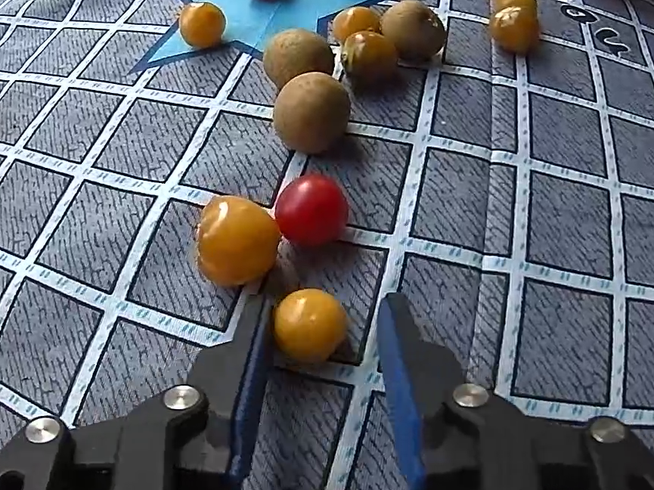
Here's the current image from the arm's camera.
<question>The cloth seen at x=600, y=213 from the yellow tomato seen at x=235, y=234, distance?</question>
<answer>~12.4 cm.</answer>
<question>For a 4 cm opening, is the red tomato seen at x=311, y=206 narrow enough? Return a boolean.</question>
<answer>True</answer>
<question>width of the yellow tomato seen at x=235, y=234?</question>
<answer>~2.2 cm.</answer>
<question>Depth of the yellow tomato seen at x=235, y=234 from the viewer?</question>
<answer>~12.2 cm.</answer>
